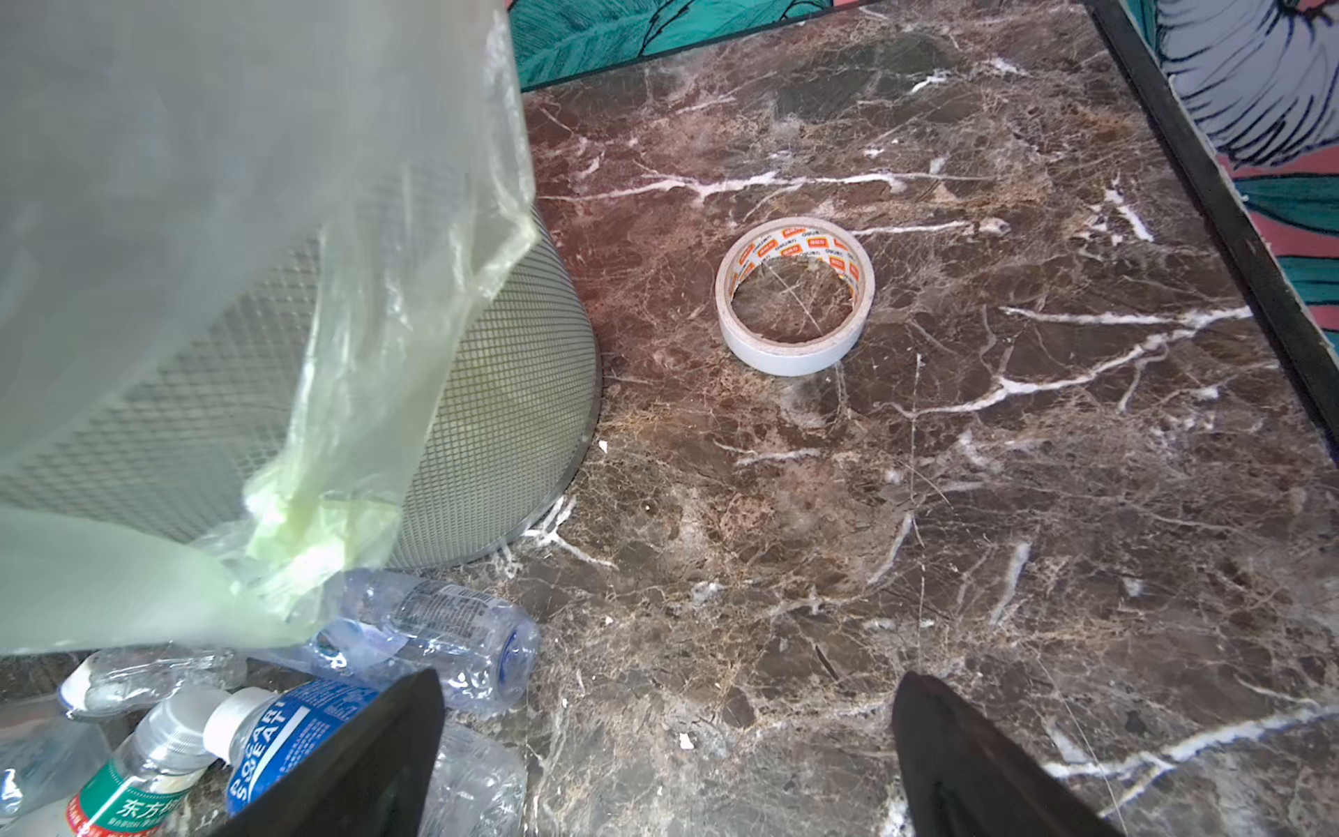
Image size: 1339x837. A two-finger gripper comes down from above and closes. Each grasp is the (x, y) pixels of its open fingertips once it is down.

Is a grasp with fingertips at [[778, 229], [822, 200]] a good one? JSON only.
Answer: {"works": false, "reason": "finger_hits_object"}

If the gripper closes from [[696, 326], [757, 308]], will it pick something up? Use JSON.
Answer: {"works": true}

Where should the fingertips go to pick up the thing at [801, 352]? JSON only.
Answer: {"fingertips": [[832, 305], [886, 307]]}

